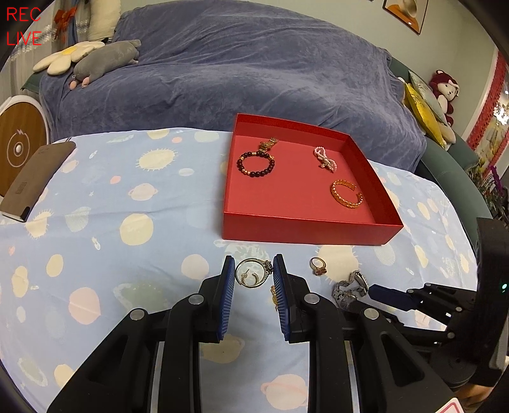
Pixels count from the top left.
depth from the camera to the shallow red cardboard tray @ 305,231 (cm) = 21.2
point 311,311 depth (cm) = 7.2
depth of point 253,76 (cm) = 68.8
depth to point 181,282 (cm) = 18.2
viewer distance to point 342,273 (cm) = 22.0
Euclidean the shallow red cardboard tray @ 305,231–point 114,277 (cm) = 21.7
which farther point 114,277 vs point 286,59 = point 286,59
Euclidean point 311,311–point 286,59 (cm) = 119.6
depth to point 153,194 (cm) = 24.1
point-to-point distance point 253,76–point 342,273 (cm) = 81.1
